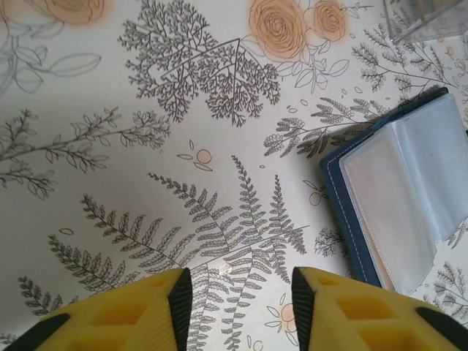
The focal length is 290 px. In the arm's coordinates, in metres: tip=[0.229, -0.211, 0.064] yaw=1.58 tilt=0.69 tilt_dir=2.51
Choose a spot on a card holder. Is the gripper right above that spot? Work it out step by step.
Card holder: pixel (397, 179)
Where the gripper would land: (195, 254)
Offset right in the picture ≈ 0.138 m
Offset up in the picture ≈ 0.038 m
Picture right, in the arm's axes = (cos(yaw), sin(yaw)) = (cos(1.58), sin(1.58)) = (-0.009, 1.000)
Picture up, in the arm's axes = (-sin(yaw), cos(yaw)) = (-1.000, -0.009)
Move = offset right × picture right + offset up × picture up = 0.138 × (-0.009, 1.000) + 0.038 × (-1.000, -0.009) = (-0.039, 0.138) m
Goal = tip + move = (0.229, -0.211) + (-0.039, 0.138) = (0.190, -0.073) m
Length of the move = √((-0.039)² + 0.138²) = 0.143 m
Lined up (within 0.02 m)? 0.143 ≥ 0.02, so no
